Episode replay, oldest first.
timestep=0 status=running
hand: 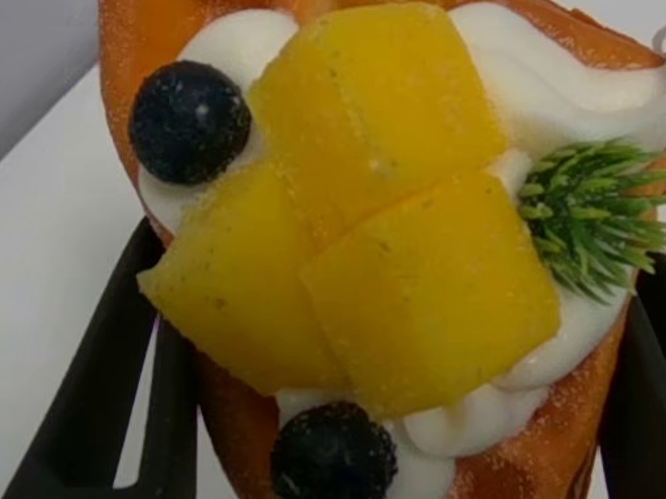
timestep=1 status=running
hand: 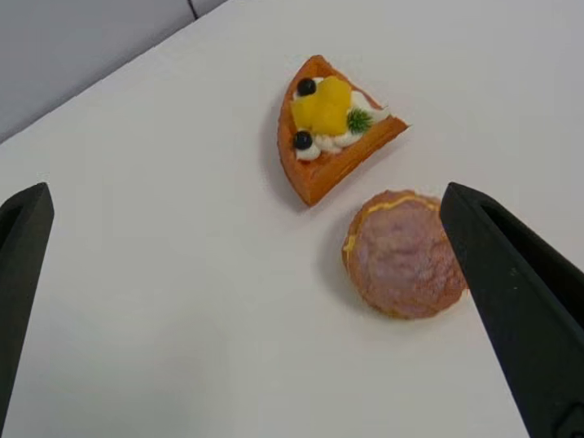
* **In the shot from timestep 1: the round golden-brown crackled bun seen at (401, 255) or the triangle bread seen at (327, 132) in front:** round golden-brown crackled bun
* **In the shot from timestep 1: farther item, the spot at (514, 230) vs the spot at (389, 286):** spot at (389, 286)
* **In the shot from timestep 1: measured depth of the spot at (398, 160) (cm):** 37.8
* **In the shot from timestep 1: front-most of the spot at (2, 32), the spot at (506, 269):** spot at (506, 269)
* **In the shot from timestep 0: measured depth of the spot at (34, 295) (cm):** 28.3
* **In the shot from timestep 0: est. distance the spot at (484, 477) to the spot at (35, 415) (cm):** 20.6
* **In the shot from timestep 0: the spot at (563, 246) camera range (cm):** 9.4
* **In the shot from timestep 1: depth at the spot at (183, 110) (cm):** 42.1
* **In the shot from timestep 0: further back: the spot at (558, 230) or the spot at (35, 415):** spot at (35, 415)
